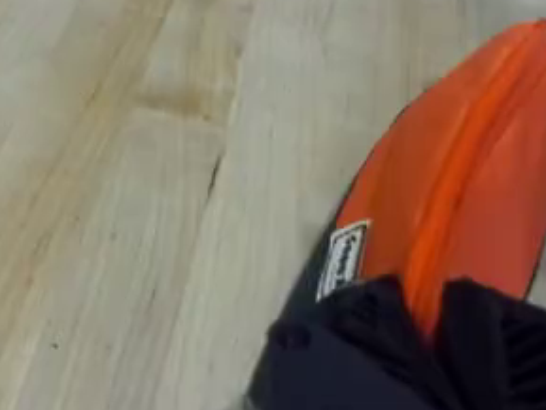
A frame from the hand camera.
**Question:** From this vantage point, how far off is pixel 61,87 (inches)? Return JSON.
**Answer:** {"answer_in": 12.9}

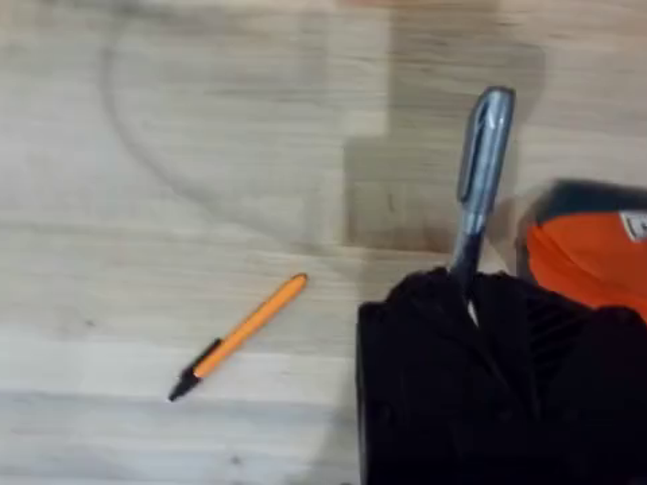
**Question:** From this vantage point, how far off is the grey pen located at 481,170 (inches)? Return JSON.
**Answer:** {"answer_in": 7.3}

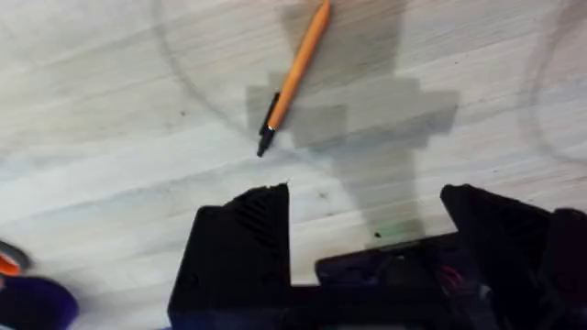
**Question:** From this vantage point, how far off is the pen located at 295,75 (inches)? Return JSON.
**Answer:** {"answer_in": 11.1}

